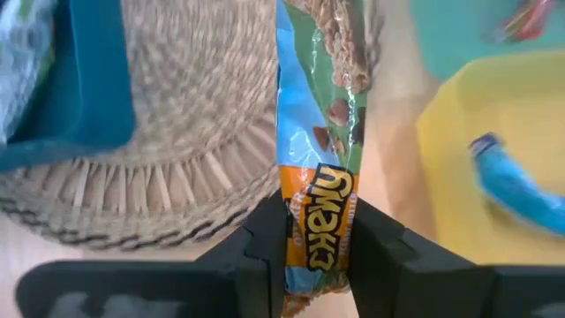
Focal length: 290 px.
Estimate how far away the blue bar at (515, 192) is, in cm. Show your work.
Real size ~ 2.3 cm
Edges: (503, 206), (529, 176)
Size in the image = sqrt((529 - 503)**2 + (206 - 176)**2) = 40 px
Depth = focal length * real size / size in the image = 290 * 2.3 / 40 = 16.7 cm
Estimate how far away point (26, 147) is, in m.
0.169
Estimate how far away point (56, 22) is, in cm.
21.9
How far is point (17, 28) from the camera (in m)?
0.202
